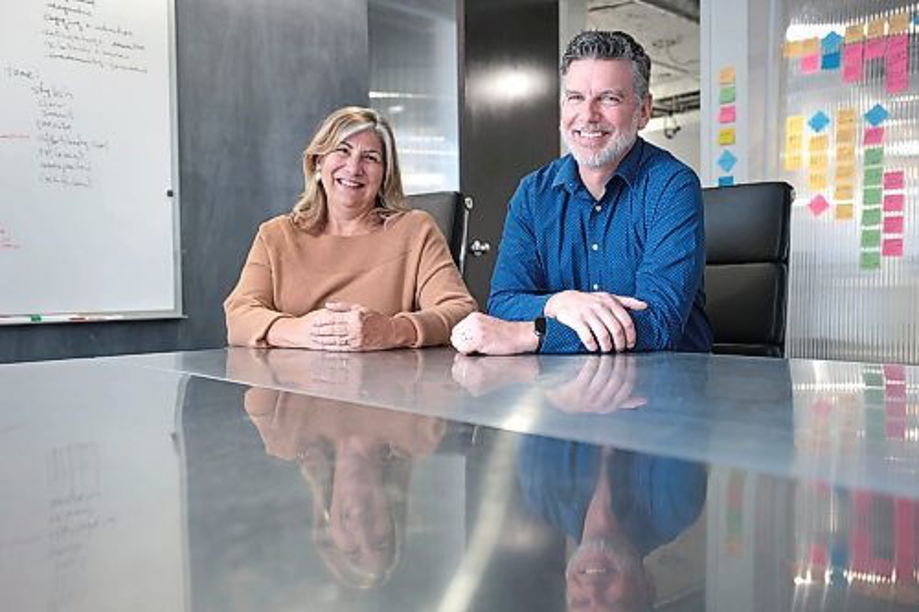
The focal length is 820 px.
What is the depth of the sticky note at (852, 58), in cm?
286.5
